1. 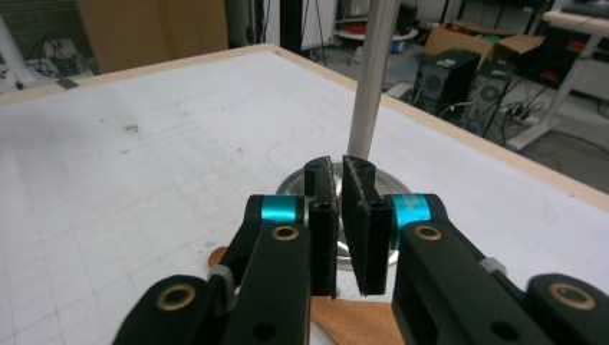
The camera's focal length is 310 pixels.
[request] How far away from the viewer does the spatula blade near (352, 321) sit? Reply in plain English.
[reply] Roughly 214 millimeters from the viewpoint.
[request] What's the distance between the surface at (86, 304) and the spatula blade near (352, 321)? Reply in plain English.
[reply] Just about 192 millimeters.
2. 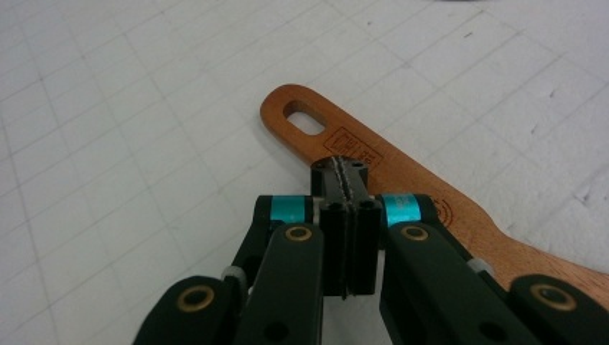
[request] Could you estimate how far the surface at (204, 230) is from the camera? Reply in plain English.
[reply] Depth: 115 millimeters.
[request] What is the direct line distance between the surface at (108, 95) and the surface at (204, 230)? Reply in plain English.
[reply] ~91 millimeters
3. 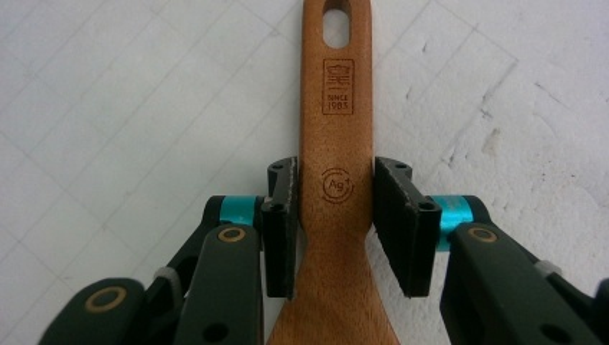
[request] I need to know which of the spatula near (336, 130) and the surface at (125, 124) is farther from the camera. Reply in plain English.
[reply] I think the surface at (125, 124).
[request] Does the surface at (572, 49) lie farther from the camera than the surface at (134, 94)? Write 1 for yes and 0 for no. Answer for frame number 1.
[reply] 1
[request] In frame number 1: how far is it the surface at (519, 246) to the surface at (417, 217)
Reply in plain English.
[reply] They're about 271 millimeters apart.
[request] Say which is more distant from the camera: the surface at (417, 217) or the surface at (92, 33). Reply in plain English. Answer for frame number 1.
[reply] I think the surface at (92, 33).
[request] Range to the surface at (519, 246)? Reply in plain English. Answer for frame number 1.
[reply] I'd estimate 283 millimeters.
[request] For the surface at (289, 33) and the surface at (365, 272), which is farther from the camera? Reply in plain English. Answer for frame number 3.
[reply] the surface at (289, 33)
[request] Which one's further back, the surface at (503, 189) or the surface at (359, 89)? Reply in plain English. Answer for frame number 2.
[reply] The surface at (359, 89) is more distant.
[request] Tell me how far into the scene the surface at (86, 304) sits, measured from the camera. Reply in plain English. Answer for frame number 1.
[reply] It's roughly 225 millimeters from the lens.
